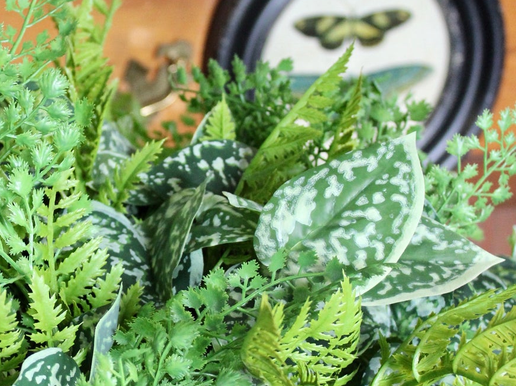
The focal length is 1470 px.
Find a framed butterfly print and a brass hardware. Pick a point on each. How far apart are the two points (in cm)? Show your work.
Framed butterfly print: pixel (372, 12), depth ~ 125.0 cm
Brass hardware: pixel (160, 80), depth ~ 121.3 cm
Difference across the image ~ 19.4 cm
Depth difference = 125.0 - 121.3 = 3.7 cm
Straight-line distance = sqrt(difference across the image**2 + depth difference**2) = sqrt(19.4**2 + 3.7**2) = 19.7 cm
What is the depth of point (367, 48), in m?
1.264
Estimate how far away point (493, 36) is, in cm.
126.9
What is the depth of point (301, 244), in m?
0.698
